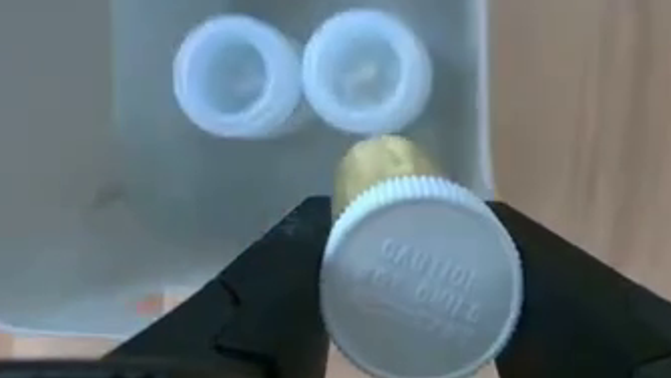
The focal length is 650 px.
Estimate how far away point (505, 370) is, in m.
0.093
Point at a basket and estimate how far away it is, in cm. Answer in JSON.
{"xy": [9, 57], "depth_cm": 18.6}
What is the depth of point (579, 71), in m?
0.225
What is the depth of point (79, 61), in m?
0.218
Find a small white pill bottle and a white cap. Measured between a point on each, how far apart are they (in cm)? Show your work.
Small white pill bottle: pixel (418, 282), depth ≈ 7.9 cm
White cap: pixel (422, 328), depth ≈ 7.9 cm
Difference in the image plane ≈ 0.6 cm
Depth difference = 7.9 − 7.9 = 0.0 cm
Straight-line distance = √(difference in the image plane² + depth difference²) = √(0.6² + 0.0²) = 0.6 cm
